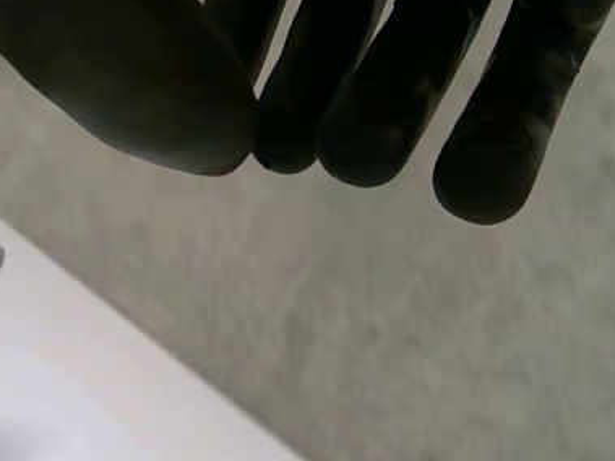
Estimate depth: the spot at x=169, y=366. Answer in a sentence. Looking through the camera, the spot at x=169, y=366 is about 702 millimeters away.
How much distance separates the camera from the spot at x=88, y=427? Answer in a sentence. The spot at x=88, y=427 appears at a camera distance of 509 millimeters.
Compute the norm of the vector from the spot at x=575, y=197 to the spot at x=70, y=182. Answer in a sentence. The distance of the spot at x=575, y=197 from the spot at x=70, y=182 is about 591 millimeters.
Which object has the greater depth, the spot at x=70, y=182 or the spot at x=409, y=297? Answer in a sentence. As for the spot at x=70, y=182 and the spot at x=409, y=297, the farther away is the spot at x=70, y=182.
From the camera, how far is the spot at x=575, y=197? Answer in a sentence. The photo places the spot at x=575, y=197 at a depth of 596 millimeters.
